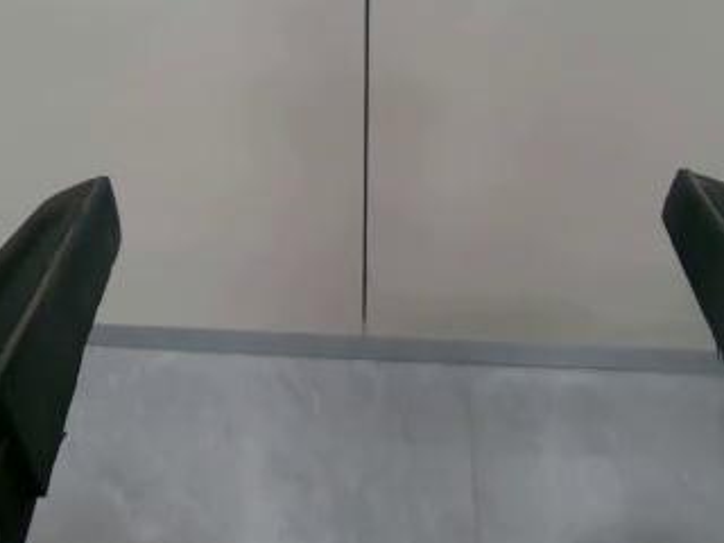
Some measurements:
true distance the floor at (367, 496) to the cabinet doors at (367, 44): 481 mm.
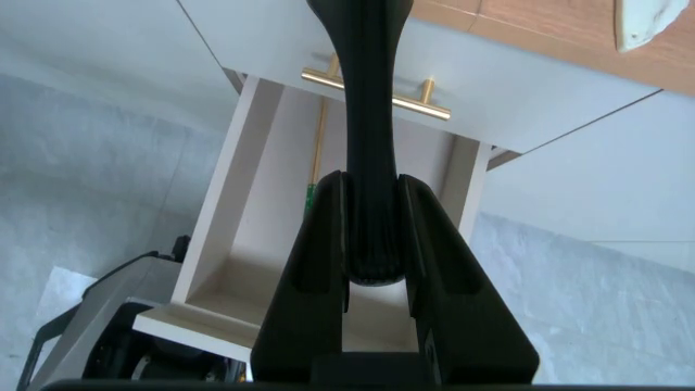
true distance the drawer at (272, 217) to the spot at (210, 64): 277 mm.
